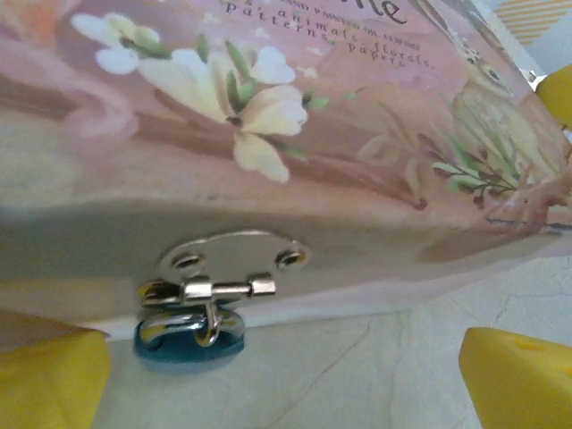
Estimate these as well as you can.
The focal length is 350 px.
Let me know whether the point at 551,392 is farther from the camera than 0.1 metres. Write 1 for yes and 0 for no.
0
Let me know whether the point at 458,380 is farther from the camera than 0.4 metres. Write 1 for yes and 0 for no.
0
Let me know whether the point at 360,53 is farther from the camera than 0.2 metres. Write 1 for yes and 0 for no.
0
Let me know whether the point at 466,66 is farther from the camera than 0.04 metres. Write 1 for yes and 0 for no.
1
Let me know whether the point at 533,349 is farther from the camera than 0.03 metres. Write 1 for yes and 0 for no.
1
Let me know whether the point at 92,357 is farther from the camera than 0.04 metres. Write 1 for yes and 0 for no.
1
